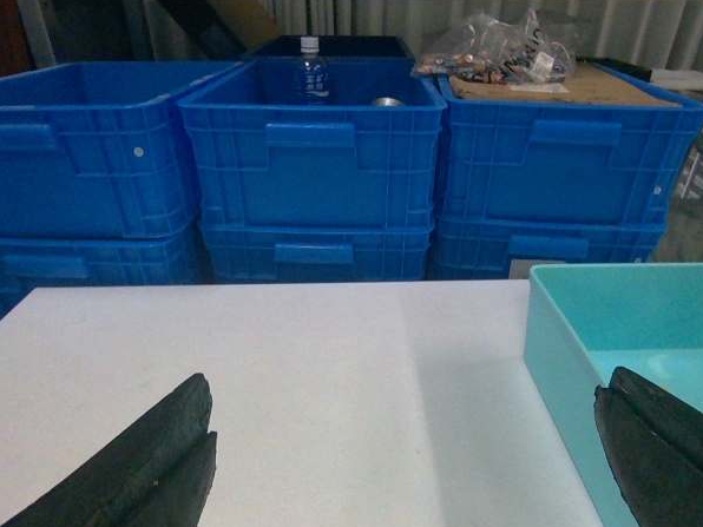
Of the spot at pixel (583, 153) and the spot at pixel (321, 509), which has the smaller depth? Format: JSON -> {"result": "spot at pixel (321, 509)"}
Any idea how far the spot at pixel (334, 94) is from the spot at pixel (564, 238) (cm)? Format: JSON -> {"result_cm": 50.4}
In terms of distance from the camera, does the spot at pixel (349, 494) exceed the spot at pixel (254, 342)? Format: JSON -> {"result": false}
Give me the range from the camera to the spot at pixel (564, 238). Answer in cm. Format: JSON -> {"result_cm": 63.6}
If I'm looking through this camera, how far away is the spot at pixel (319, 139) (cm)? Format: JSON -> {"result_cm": 54.7}
